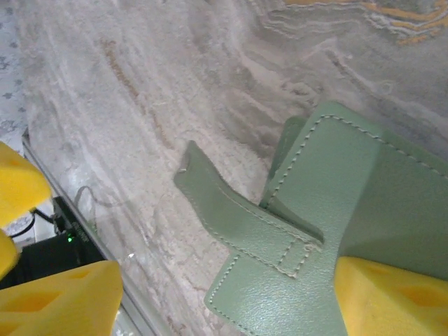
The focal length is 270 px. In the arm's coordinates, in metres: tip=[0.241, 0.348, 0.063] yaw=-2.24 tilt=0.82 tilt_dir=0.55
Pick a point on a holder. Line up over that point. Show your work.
Holder: pixel (357, 182)
Spot straight below the gripper: (252, 257)
Error right in the image ~ 0.031 m
Error up in the image ~ 0.032 m
Image right, in the arm's axes = (cos(yaw), sin(yaw)) = (cos(-2.24), sin(-2.24)) = (-0.620, -0.784)
Image up, in the arm's axes = (-sin(yaw), cos(yaw)) = (0.784, -0.620)
Move = error right * image right + error up * image up = 0.031 * (-0.620, -0.784) + 0.032 * (0.784, -0.620) = (0.006, -0.044) m
Target = tip + move = (0.241, 0.348) + (0.006, -0.044) = (0.247, 0.304) m
Length of the move = sqrt(0.006**2 + (-0.044)**2) = 0.044 m
Lined up before moving (within 0.02 m)? 0.044 >= 0.02, so no
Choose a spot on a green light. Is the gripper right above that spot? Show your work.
Green light: pixel (69, 239)
Spot straight below the gripper: (252, 257)
Error right in the image ~ -0.319 m
Error up in the image ~ -0.101 m (measured parallel to the ground, though from here the point appears above the landing spot)
Image right, in the arm's axes = (cos(yaw), sin(yaw)) = (cos(-2.24), sin(-2.24)) = (-0.620, -0.784)
Image up, in the arm's axes = (-sin(yaw), cos(yaw)) = (0.784, -0.620)
Move = error right * image right + error up * image up = -0.319 * (-0.620, -0.784) + (-0.101) * (0.784, -0.620) = (0.119, 0.313) m
Target = tip + move = (0.241, 0.348) + (0.119, 0.313) = (0.360, 0.661) m
Length of the move = sqrt(0.119**2 + 0.313**2) = 0.335 m
Lined up (within 0.02 m)? 0.335 >= 0.02, so no
